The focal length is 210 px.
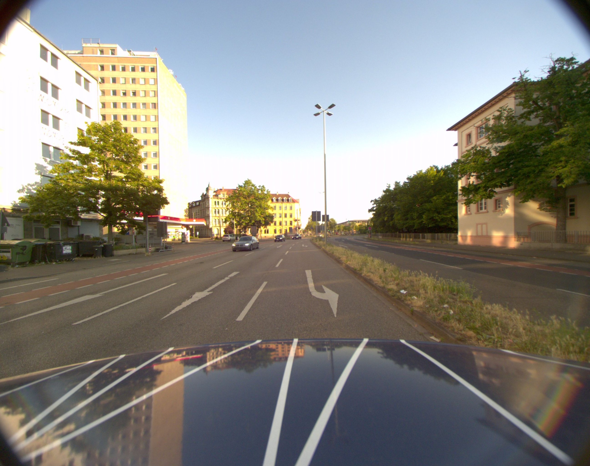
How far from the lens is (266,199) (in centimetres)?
5736

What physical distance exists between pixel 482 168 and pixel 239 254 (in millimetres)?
19297

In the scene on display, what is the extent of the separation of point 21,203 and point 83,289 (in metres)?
17.2

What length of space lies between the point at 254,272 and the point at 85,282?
658cm

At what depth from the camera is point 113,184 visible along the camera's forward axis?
1588cm

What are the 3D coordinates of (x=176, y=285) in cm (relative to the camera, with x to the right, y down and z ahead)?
(-415, 173, 717)

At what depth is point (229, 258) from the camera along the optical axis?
14.9 m

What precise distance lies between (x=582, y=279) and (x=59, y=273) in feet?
73.6

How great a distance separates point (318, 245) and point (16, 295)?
65.0 feet

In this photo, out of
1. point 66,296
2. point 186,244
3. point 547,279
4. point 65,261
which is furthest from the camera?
point 186,244

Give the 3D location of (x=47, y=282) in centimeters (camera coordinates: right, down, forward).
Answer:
(-1044, 198, 868)

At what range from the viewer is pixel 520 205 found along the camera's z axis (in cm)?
1652

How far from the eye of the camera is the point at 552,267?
9.53 meters

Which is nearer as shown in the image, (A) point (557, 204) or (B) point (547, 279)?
(B) point (547, 279)

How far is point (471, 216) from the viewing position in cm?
2074

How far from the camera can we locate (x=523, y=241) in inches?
649

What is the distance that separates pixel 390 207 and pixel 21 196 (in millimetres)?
41896

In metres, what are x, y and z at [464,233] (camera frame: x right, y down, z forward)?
(17.61, -0.16, 21.61)

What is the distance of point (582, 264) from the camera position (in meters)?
10.3

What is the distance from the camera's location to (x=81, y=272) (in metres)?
11.5

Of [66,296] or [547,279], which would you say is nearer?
[66,296]

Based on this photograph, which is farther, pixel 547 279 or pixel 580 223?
pixel 580 223

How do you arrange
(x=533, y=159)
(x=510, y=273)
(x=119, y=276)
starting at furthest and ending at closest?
1. (x=533, y=159)
2. (x=119, y=276)
3. (x=510, y=273)
